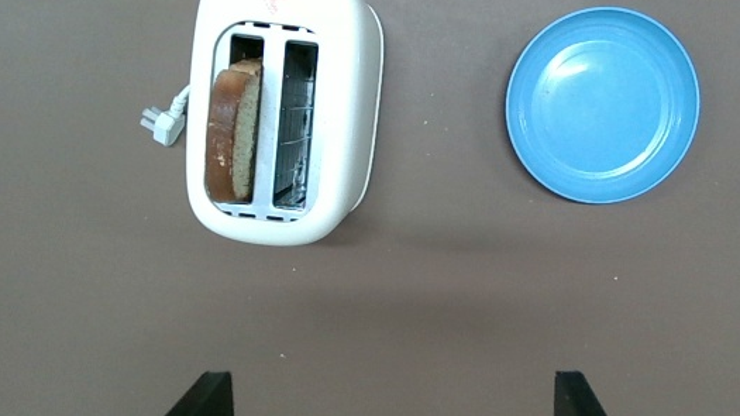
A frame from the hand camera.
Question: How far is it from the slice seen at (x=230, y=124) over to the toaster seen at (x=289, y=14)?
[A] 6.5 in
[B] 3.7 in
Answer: B

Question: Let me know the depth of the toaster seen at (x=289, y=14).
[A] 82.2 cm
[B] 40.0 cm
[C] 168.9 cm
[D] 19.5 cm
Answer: B

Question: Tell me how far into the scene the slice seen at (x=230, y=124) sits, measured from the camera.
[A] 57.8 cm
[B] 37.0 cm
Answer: B

